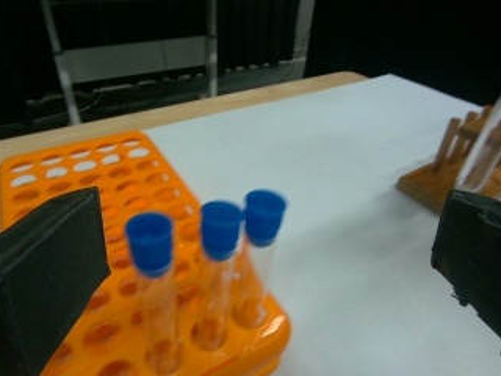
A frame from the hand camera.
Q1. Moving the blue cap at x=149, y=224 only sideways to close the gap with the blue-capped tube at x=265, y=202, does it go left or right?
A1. Right

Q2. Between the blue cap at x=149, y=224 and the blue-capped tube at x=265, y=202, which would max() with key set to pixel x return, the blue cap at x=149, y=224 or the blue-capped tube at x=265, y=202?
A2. The blue-capped tube

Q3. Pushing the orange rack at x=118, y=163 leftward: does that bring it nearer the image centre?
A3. No

